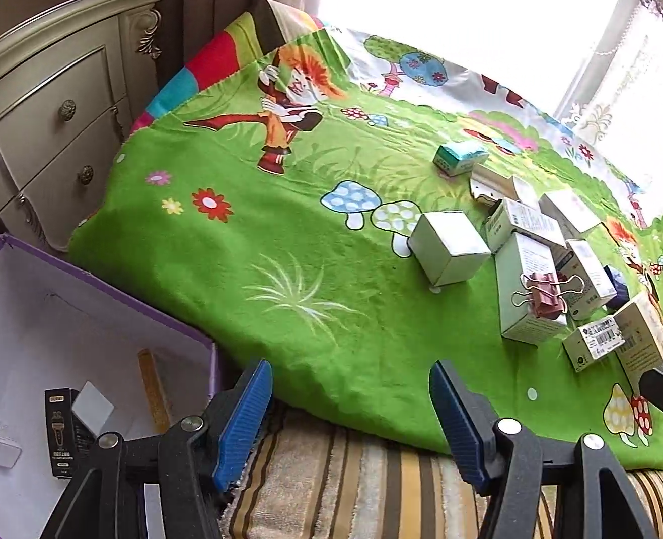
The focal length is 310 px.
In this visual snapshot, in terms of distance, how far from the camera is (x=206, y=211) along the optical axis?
0.698ft

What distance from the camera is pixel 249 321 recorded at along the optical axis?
0.171 meters

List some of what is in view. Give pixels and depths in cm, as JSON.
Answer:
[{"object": "green blanket", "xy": [274, 255], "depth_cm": 21.1}, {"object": "purple box", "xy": [87, 275], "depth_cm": 17.6}]

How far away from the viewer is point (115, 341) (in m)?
0.249

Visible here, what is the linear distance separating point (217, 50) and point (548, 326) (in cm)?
41.5

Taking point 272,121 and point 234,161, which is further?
point 272,121

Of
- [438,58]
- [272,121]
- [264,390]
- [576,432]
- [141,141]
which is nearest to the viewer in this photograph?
[264,390]

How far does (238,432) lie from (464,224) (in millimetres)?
205

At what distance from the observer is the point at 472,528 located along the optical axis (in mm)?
102

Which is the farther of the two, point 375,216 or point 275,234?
point 375,216

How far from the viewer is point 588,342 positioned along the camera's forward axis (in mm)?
184

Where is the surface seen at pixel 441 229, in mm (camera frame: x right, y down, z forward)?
(77, -29, 207)

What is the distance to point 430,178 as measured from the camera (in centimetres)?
30.8

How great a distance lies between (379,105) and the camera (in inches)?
16.18

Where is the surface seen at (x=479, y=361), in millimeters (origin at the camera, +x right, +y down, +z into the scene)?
(102, 64, 191)

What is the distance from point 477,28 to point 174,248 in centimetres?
67.6

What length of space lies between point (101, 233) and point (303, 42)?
0.368m

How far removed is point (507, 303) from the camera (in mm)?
212
